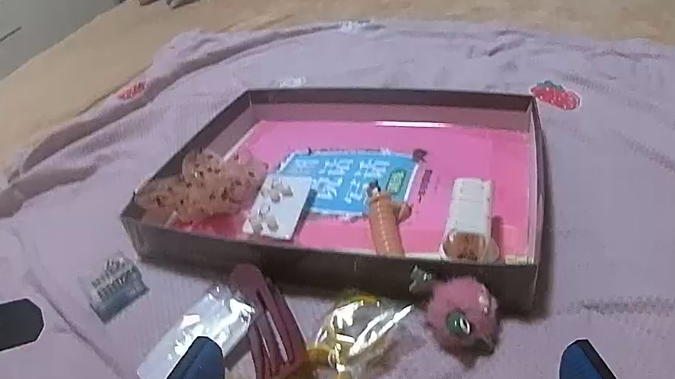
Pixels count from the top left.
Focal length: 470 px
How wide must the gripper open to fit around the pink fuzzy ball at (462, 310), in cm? 3.8
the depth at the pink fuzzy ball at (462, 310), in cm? 24.2
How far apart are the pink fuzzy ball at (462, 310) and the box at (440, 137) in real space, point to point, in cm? 22.9
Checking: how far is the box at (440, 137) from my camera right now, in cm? 43.4
